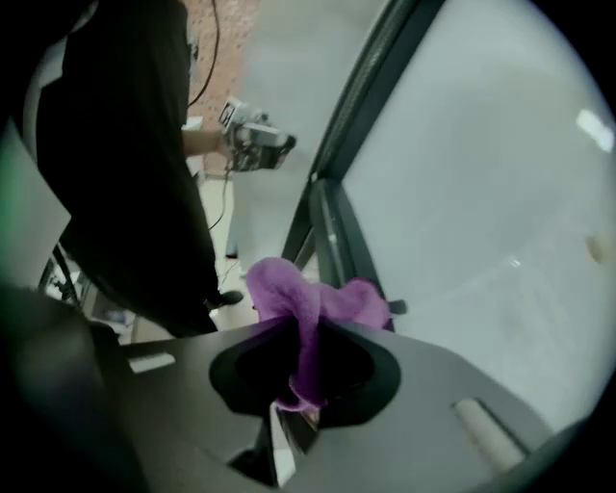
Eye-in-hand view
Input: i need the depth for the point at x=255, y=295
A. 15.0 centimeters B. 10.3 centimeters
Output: B
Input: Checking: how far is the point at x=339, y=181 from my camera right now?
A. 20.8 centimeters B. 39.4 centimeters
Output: B
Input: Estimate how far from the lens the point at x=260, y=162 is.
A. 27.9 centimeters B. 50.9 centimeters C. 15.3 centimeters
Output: A
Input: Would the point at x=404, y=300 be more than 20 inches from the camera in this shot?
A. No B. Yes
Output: A
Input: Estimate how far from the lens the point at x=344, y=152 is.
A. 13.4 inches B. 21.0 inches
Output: A
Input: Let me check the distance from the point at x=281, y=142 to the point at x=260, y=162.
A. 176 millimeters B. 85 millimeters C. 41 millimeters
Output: B
